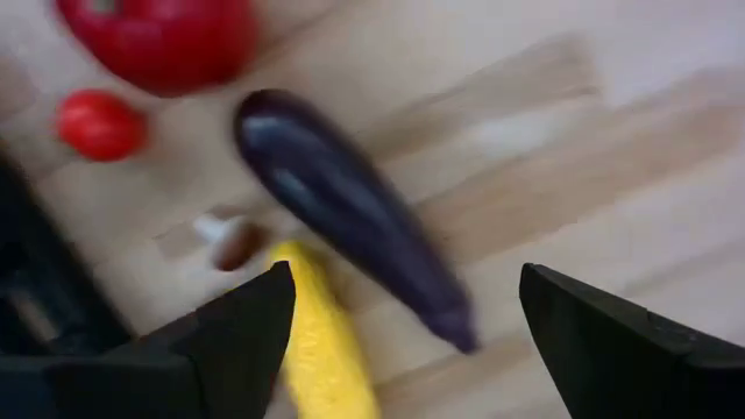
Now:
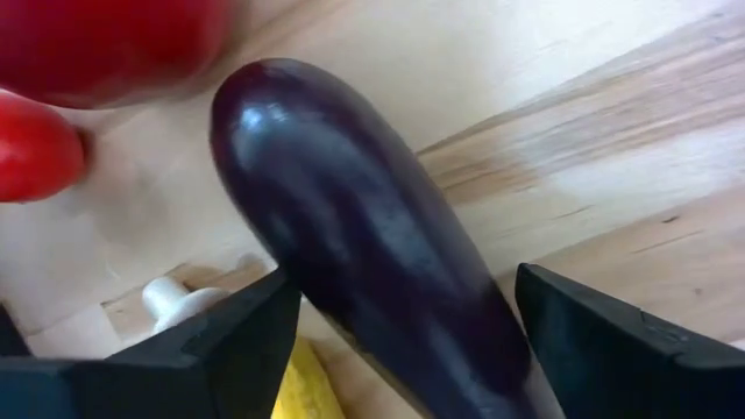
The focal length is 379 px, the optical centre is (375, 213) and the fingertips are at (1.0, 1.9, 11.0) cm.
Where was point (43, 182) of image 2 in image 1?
[117, 149]
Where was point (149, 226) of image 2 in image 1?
[193, 180]
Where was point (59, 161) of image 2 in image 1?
[127, 135]
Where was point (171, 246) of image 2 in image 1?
[210, 192]
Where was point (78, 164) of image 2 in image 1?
[140, 137]
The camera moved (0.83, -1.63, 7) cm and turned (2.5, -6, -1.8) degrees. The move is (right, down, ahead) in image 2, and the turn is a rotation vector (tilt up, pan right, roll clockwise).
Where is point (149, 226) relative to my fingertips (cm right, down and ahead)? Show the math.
Match in image 1: (193, 180)
Lens distortion: small
Without the rotation = (193, 180) rotated by (-2.5, 6, 1.8) degrees = (241, 193)
Disparity in x = 241 - 149 = 92 px
Pixels from centre = 241 - 375 = -134 px
Depth = (focal length * move right - pixels from centre * move ahead) / disparity = (379 * 0.83 - (-134) * 7) / 92 = (314.57 - (-938)) / 92 = 1252.57 / 92 = 13.6 cm
Right of the camera = (x - centre x) * depth / focal length = (149 - 375) * 13.6 / 379 = -8.1 cm
Down from the camera = (y - centre y) * depth / focal length = (226 - 213) * 13.6 / 379 = 0.5 cm
Offset = (right, down, depth) - fingertips = (-8.1, 0.5, 13.6) - (1.0, 1.9, 11.0) = (-9.1, -1.4, 2.6) cm
Would closing now pinch that exact spot? no
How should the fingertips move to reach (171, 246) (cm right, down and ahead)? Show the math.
Match in image 1: (210, 192)
Lens distortion: small
Without the rotation = (210, 192) rotated by (-2.5, 6, 1.8) degrees = (256, 205)
Disparity in x = 256 - 171 = 85 px
Pixels from centre = 256 - 375 = -119 px
Depth = (focal length * move right - pixels from centre * move ahead) / disparity = (379 * 0.83 - (-119) * 7) / 85 = (314.57 - (-833)) / 85 = 1147.57 / 85 = 13.5 cm
Right of the camera = (x - centre x) * depth / focal length = (171 - 375) * 13.5 / 379 = -7.3 cm
Down from the camera = (y - centre y) * depth / focal length = (246 - 213) * 13.5 / 379 = 1.2 cm
Offset = (right, down, depth) - fingertips = (-7.3, 1.2, 13.5) - (1.0, 1.9, 11.0) = (-8.3, -0.7, 2.5) cm
Would closing now pinch that exact spot? no
